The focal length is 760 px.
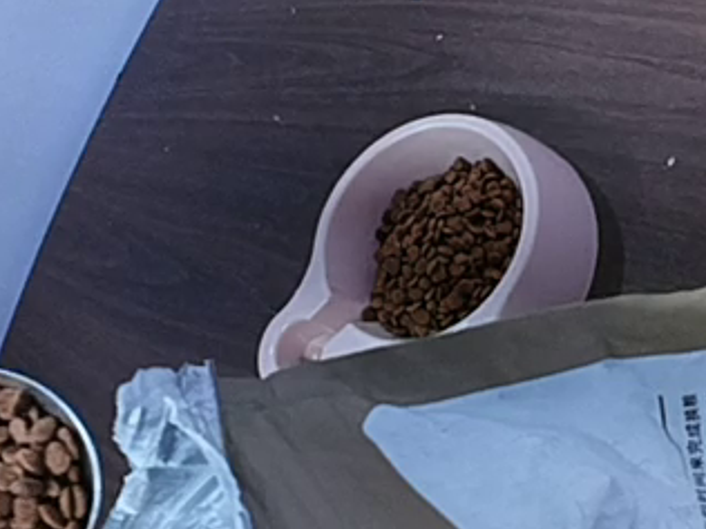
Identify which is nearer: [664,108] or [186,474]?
[186,474]

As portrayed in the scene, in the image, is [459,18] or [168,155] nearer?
[459,18]

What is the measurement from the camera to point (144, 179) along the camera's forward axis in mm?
661

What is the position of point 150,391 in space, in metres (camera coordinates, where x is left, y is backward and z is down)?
(0.034, -0.123, 0.021)

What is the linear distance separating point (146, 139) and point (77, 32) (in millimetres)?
201

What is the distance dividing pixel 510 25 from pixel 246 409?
16.41 inches

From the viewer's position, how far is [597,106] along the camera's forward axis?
419 mm

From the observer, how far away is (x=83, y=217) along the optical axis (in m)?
0.70

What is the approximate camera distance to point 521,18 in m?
0.47

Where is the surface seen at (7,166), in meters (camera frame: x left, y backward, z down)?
(0.369, -0.747, -0.100)

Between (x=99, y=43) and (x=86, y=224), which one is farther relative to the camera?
(x=99, y=43)

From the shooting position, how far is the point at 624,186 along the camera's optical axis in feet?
1.28

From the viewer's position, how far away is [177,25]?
733mm

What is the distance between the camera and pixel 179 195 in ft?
2.04

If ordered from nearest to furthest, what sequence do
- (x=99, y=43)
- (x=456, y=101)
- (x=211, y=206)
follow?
(x=456, y=101), (x=211, y=206), (x=99, y=43)

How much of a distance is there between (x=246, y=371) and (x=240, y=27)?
1.076 feet

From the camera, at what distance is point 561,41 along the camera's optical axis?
450 mm

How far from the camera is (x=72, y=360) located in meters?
0.64

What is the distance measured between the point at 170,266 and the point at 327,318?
0.22m

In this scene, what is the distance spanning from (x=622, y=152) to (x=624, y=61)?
0.06m

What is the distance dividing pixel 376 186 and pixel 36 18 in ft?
1.67

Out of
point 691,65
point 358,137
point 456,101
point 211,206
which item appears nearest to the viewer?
point 691,65

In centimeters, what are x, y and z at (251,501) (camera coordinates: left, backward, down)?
(1.5, -10.3, 3.3)
